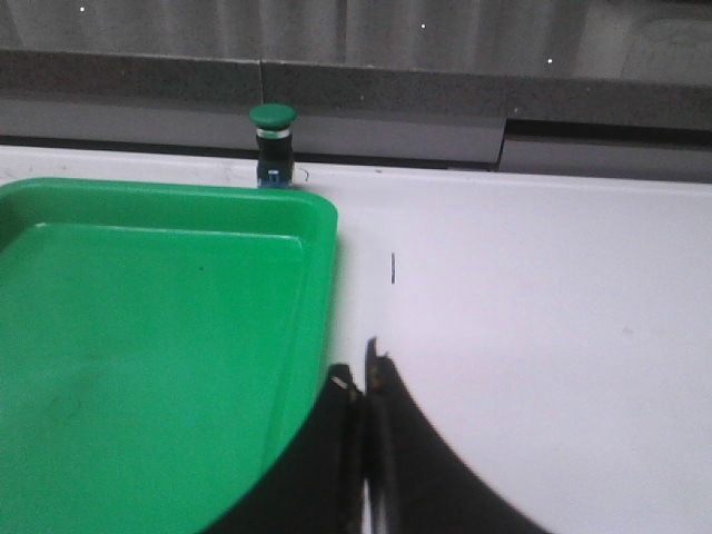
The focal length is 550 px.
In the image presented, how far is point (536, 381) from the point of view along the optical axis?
31.4 centimetres

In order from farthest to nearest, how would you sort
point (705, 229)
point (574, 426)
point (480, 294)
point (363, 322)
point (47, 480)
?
point (705, 229), point (480, 294), point (363, 322), point (574, 426), point (47, 480)

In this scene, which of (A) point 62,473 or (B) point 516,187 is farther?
(B) point 516,187

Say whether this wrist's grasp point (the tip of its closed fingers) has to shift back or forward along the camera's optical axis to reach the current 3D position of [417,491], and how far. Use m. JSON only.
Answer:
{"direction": "back", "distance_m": 0.048}

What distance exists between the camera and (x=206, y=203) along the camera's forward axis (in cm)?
41.7

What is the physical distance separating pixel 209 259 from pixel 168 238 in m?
0.04

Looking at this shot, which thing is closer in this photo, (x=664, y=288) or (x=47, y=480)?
(x=47, y=480)

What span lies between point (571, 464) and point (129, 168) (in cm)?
43.7

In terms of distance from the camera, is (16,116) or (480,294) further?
(16,116)

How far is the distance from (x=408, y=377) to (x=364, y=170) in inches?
10.37

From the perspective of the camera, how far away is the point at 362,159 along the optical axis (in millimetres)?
545

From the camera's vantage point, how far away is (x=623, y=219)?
46.8 centimetres

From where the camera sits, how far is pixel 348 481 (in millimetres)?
74

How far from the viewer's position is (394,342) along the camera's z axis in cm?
33.7

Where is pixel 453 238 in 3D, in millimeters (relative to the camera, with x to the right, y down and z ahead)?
(80, -12, 436)

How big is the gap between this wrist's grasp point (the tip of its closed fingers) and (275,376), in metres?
0.20

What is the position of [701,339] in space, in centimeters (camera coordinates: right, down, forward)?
(22.0, 5.4, 34.8)

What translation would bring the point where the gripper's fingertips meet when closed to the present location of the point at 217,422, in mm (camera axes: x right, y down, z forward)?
(-72, 53, 163)

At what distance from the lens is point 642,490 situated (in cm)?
26.0

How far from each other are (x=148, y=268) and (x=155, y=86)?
0.656 feet

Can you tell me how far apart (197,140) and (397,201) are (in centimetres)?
21.3

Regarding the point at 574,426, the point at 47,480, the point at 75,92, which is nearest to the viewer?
the point at 47,480

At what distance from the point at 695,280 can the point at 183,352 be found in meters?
0.36

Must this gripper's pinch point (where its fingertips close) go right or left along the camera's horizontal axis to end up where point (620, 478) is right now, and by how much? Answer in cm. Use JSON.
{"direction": "right", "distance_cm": 12.5}

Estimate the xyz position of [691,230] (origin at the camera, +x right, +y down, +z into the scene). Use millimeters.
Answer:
(281, -19, 458)

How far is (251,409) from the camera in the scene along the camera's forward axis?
286mm

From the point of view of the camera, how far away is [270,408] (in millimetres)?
288
